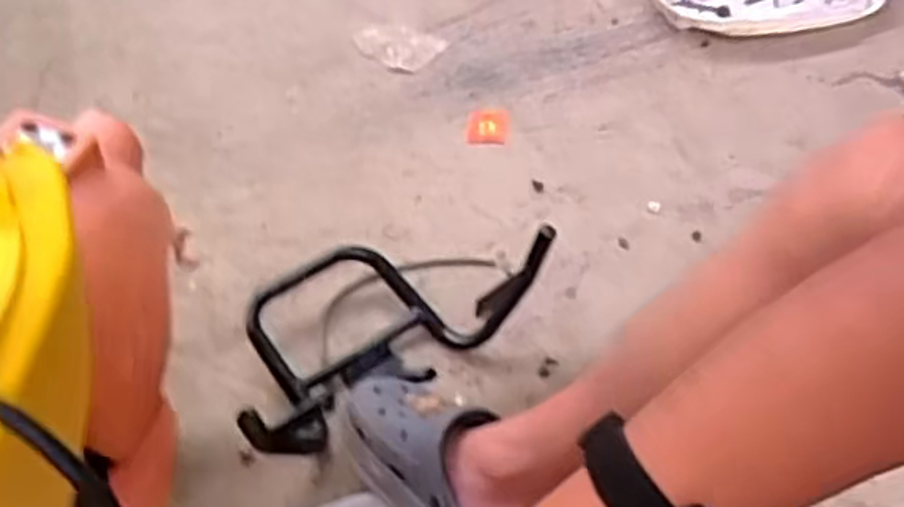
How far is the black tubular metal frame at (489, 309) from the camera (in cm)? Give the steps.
Endpoints: (243, 432), (551, 225)
Actual size ~ 36.1 cm
Size in the image = sqrt((551 - 243)**2 + (432 - 225)**2) = 371 px
Focal length ~ 900 px
Distance from the camera = focal length * actual size / size in the image = 900 * 36.1 / 371 = 87.6 cm
